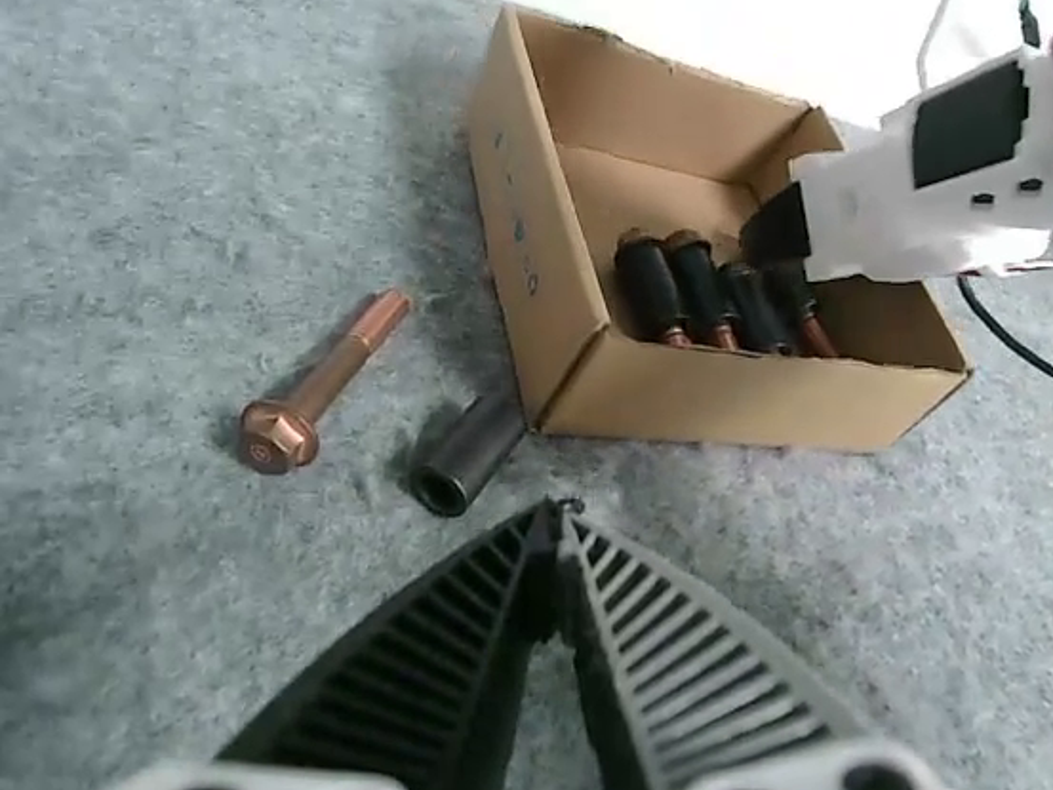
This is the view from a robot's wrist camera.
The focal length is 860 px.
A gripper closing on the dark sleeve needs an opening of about nineteen millimetres.
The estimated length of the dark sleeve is forty-one millimetres.
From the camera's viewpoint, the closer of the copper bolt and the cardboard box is the copper bolt.
